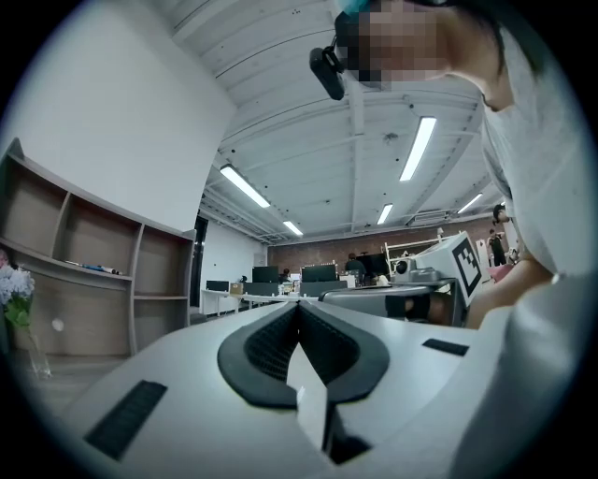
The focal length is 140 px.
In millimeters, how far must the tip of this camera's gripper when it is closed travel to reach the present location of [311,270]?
2481

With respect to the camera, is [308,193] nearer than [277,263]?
Yes

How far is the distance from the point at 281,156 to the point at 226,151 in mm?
861

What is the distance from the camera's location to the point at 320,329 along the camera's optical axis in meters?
0.08

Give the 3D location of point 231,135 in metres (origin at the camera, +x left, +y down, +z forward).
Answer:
(0.909, -1.387, 1.565)

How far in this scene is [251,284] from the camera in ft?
8.82

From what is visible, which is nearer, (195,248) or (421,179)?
(421,179)

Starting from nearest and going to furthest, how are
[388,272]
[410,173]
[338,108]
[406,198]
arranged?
[338,108] → [410,173] → [406,198] → [388,272]

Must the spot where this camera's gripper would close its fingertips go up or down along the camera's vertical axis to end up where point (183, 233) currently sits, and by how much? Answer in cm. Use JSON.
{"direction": "up", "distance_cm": 7.2}

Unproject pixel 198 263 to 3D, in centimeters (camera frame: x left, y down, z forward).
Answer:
(261.6, 69.5, 322.3)

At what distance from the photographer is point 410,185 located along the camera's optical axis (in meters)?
2.69

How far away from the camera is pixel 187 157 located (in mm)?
698

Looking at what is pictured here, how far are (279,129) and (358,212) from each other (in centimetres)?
320.4

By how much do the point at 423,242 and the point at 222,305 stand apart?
22.155 ft

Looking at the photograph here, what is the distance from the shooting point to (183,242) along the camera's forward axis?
0.61 metres

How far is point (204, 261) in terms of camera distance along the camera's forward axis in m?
3.33

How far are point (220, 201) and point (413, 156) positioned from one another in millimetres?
3652

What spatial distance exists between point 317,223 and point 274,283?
2.70 metres

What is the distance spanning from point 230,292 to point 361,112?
12.000 ft

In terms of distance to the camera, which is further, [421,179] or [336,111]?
[421,179]

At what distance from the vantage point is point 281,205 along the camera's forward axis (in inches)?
139.07

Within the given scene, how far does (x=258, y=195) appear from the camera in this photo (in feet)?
7.56

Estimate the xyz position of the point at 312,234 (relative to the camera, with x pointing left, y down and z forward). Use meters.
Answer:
(-0.510, -0.094, 4.946)

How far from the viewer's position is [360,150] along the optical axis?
5.575ft

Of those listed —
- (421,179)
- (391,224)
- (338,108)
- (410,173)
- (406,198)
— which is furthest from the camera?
(391,224)

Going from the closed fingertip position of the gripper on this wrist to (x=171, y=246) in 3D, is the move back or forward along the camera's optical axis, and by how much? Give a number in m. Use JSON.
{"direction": "forward", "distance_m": 0.476}

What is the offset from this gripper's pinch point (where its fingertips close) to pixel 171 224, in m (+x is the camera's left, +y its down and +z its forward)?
(0.693, -0.118, 0.499)
